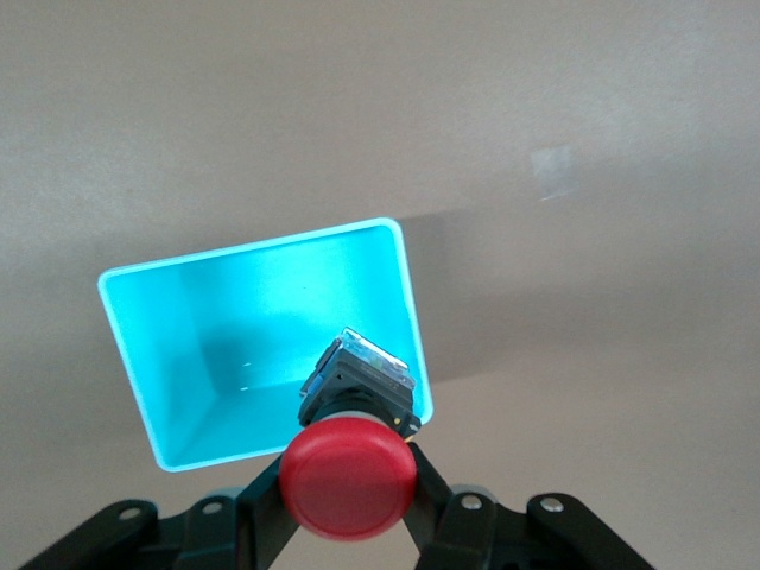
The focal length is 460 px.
What's the actual width across the red button?
Options: 166 mm | 356 mm | 78 mm | 36 mm
=> 36 mm
